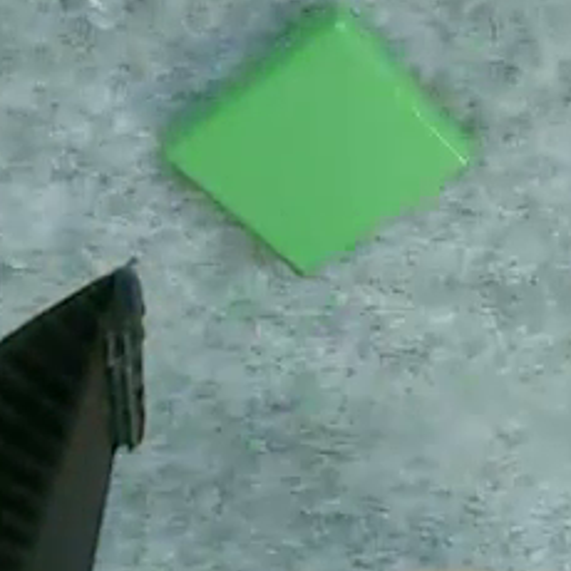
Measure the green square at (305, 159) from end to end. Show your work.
True size ≈ 3.5 cm
Endpoints: (241, 219), (404, 69)
Size in the image = √((404 − 241)² + (219 − 69)²) = 222 px
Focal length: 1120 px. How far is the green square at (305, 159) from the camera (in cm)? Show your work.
Distance = focal length × true size ÷ size in the image = 1120 × 3.5 ÷ 222 = 17.7 cm
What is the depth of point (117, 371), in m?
0.12
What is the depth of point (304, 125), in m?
0.17
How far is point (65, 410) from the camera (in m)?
0.11
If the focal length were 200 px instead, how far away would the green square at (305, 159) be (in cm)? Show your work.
Distance = focal length × true size ÷ size in the image = 200 × 3.5 ÷ 222 = 3.2 cm
